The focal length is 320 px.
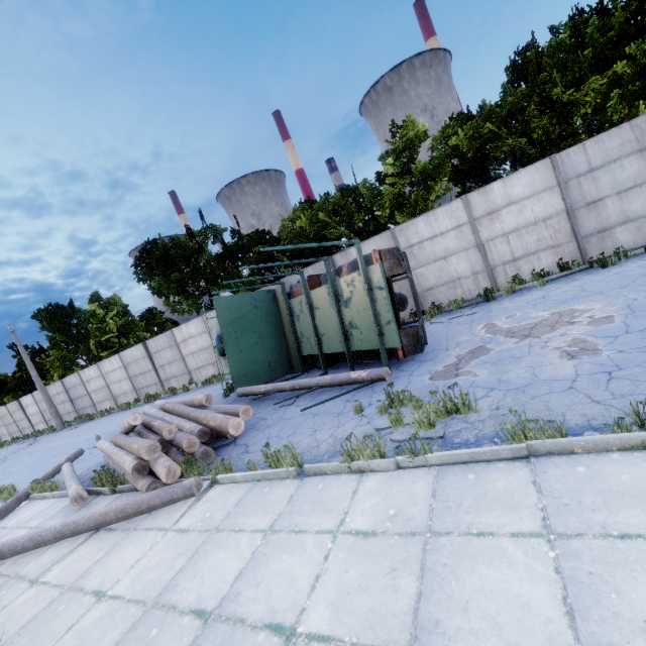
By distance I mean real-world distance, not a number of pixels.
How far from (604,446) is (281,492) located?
12.9ft

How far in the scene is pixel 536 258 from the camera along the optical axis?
11.2 metres

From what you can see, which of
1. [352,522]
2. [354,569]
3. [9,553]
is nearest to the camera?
[354,569]

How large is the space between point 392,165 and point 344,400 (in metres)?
10.7

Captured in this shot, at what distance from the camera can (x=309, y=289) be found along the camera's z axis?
1062 centimetres

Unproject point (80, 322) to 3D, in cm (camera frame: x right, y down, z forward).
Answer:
(-2183, -5, 2905)

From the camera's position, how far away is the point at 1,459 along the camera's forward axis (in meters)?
22.2

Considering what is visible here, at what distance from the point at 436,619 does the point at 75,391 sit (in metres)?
31.7

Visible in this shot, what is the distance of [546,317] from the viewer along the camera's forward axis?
7.45 meters

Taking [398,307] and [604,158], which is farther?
[604,158]

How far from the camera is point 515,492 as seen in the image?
314 centimetres

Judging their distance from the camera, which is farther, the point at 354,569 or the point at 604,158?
the point at 604,158

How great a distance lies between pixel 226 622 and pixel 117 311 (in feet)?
90.2

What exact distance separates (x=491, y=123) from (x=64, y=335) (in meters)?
33.9

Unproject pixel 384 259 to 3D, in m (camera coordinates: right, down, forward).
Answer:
(1.52, -1.57, 8.06)

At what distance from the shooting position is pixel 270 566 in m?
3.44

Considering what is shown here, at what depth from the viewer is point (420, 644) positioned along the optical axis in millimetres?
2230

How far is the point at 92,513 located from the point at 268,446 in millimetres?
3640

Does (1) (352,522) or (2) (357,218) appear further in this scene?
(2) (357,218)

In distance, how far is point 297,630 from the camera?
2662 millimetres

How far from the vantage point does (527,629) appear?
6.82 feet

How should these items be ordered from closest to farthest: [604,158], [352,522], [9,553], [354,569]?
[354,569], [352,522], [9,553], [604,158]

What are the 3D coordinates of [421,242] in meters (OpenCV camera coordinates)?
(3.83, -3.12, 12.57)
